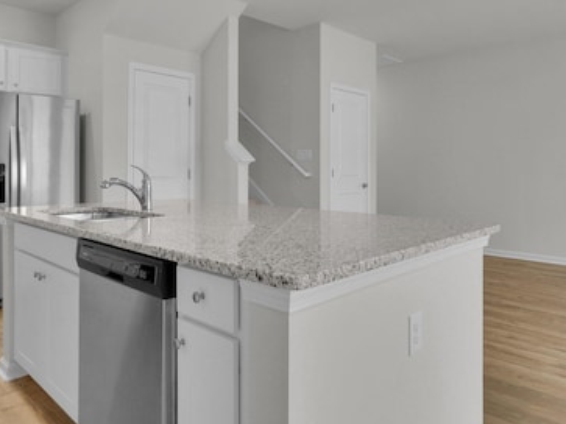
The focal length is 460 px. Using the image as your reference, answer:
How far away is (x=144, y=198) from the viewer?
226cm

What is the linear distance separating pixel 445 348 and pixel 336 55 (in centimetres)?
394

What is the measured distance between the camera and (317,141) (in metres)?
4.82

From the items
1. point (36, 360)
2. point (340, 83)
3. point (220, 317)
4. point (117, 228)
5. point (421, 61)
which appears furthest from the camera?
point (421, 61)

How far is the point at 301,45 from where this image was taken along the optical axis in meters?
4.86

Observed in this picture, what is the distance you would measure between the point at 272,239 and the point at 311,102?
3.65m

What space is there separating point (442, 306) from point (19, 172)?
3302mm

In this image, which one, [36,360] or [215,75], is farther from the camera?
[215,75]

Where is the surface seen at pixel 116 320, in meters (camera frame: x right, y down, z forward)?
(-0.53, 0.34, 1.49)

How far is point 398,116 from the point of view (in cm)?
664

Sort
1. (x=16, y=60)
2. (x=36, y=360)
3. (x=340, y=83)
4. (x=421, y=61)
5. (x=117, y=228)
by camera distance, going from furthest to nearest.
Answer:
1. (x=421, y=61)
2. (x=340, y=83)
3. (x=16, y=60)
4. (x=36, y=360)
5. (x=117, y=228)

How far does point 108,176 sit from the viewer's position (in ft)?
12.3

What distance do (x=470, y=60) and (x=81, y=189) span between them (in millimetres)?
4879

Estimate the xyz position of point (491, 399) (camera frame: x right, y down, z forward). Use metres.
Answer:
(0.98, 0.87, 2.30)

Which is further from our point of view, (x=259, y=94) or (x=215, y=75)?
(x=259, y=94)

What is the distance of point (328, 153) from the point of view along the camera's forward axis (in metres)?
4.90

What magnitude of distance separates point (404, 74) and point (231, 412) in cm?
619

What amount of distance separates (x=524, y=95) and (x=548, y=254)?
1864 mm

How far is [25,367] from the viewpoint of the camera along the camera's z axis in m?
2.26

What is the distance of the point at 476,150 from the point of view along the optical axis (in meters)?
5.93

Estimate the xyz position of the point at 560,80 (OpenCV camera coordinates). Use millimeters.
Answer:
(3105, -1490, 5183)

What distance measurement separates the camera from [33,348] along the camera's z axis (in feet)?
7.07
